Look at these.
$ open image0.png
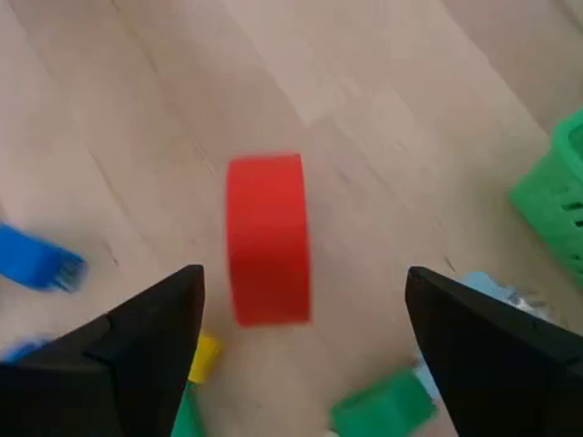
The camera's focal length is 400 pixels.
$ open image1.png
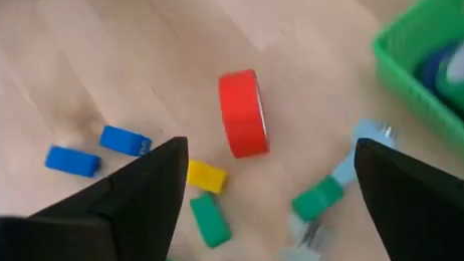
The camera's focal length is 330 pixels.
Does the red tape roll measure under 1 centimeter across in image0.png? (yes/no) no
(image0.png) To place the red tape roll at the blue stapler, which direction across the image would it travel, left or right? left
